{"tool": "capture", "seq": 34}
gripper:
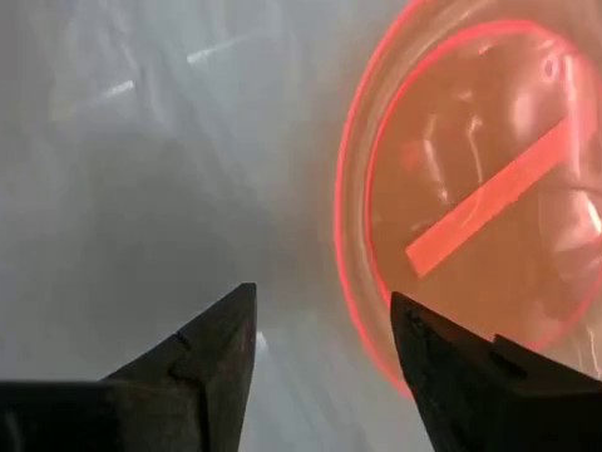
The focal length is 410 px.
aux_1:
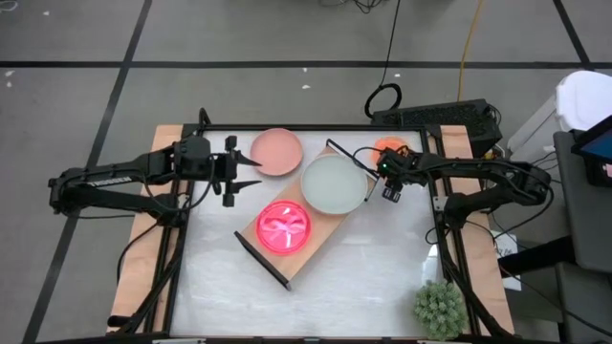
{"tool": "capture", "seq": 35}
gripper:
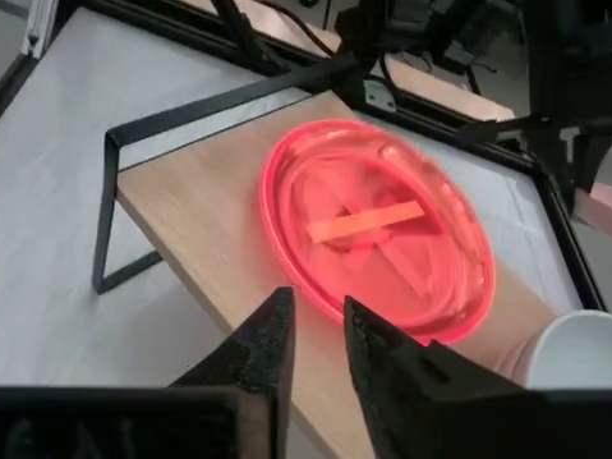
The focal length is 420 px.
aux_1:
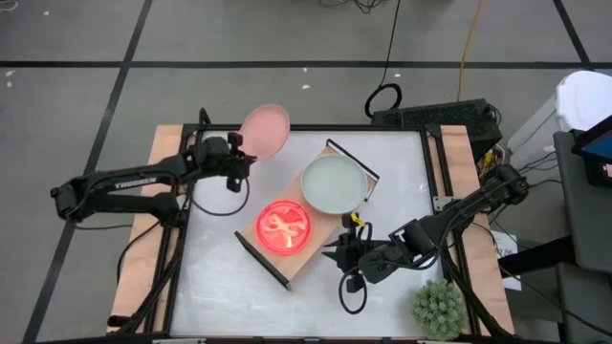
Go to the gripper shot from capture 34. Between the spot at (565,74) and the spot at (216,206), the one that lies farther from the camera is the spot at (565,74).
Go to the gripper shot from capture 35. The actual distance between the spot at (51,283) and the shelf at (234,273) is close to nineteen centimetres.
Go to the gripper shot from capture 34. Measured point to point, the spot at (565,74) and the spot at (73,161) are eighteen centimetres apart.
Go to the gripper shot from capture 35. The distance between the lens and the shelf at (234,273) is twenty-one centimetres.
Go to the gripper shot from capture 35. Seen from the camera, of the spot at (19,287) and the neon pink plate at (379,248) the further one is the spot at (19,287).
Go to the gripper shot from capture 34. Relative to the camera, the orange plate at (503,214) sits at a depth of sixteen centimetres.
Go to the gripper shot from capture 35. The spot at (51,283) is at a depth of thirty centimetres.
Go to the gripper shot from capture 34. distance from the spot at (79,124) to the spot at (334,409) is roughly twelve centimetres
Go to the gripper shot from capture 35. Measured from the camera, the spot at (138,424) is three centimetres away.
